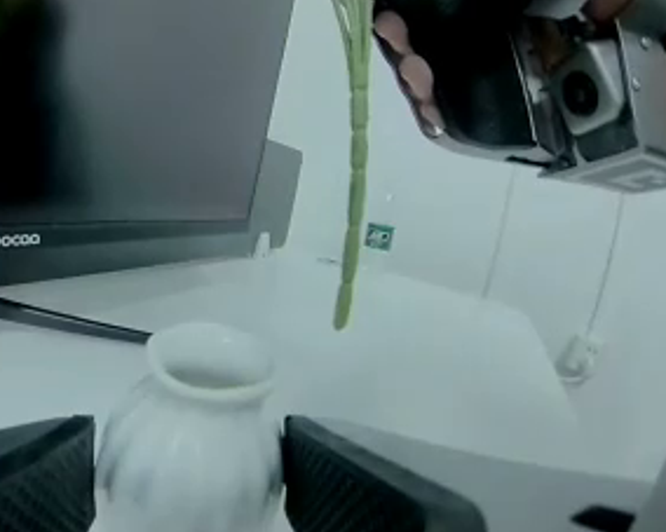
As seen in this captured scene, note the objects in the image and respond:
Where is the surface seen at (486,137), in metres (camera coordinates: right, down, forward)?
(0.070, -0.055, 0.158)

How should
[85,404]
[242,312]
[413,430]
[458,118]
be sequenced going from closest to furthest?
1. [458,118]
2. [85,404]
3. [413,430]
4. [242,312]

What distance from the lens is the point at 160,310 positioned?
1.178 feet

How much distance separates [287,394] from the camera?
29.6cm

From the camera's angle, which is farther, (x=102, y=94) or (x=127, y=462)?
(x=102, y=94)

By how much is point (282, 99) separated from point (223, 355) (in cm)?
79.5

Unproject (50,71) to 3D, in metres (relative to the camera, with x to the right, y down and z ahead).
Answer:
(-0.165, -0.126, 0.153)

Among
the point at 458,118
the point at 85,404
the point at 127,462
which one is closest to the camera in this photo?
the point at 127,462

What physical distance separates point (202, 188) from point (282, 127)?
0.52m

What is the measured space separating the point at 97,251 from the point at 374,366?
14.10 inches

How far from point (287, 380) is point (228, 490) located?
249mm

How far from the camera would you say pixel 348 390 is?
0.34 metres

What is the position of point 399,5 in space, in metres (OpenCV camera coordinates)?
(0.034, -0.103, 0.131)

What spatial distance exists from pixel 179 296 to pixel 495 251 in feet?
2.68

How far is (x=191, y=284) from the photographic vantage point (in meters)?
0.47

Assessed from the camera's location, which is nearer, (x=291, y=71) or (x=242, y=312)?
(x=242, y=312)

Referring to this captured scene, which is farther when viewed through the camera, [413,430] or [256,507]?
[413,430]

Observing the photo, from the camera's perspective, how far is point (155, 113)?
0.815 feet

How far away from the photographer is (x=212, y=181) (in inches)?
13.81

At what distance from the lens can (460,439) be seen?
31.1 cm

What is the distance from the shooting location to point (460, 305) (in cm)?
80.4

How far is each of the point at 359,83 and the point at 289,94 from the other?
763 millimetres

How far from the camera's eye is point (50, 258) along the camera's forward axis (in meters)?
0.31
